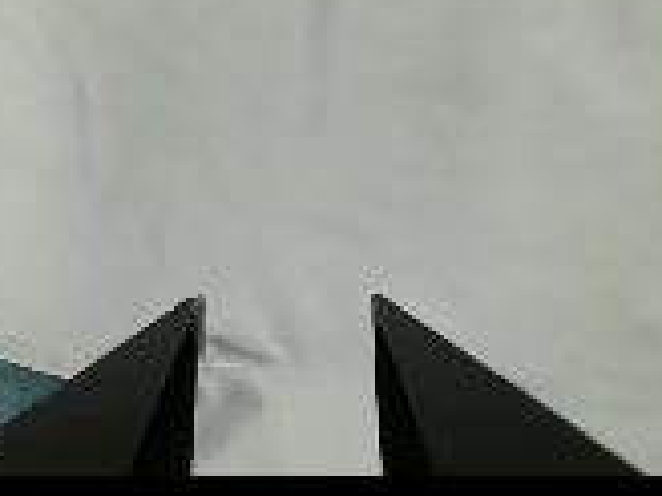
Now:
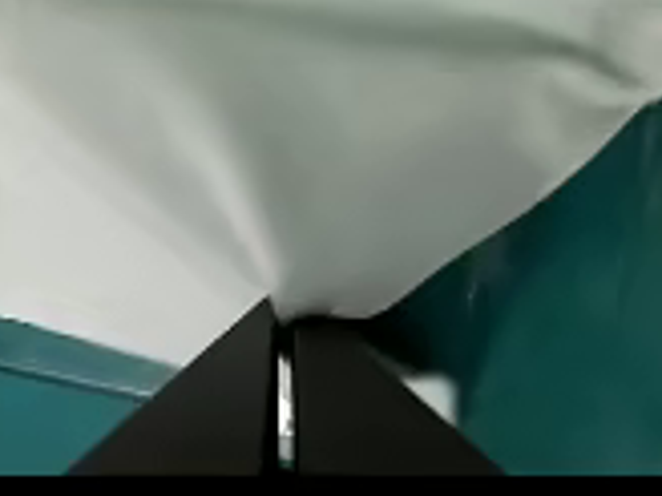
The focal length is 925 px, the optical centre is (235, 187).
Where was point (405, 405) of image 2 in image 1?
on the gripper
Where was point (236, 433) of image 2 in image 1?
on the gripper
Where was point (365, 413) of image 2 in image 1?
on the gripper
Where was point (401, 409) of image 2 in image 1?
on the gripper
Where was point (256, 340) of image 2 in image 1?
on the gripper
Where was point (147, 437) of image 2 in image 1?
on the gripper
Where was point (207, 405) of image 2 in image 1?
on the gripper
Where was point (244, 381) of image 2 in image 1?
on the gripper
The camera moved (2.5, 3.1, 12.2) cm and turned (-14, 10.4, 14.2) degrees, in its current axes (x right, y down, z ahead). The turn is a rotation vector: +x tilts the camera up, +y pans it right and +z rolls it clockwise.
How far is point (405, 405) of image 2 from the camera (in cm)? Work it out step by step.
Match in image 1: it moves with the camera, so can't triangulate
Depth ~ 12.3 cm
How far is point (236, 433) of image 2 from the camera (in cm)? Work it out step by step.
Match in image 1: it moves with the camera, so can't triangulate
Depth ~ 11.7 cm
